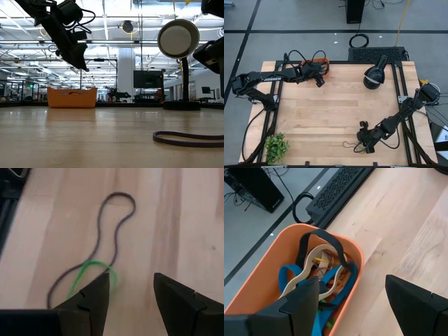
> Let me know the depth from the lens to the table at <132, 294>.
~13.6 centimetres
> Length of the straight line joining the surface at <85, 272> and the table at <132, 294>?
~4.9 centimetres
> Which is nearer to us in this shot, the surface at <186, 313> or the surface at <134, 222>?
the surface at <186, 313>
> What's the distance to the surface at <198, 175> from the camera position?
~15.7 centimetres
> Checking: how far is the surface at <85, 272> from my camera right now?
~14.7 centimetres
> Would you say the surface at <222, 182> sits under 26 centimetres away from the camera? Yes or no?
yes
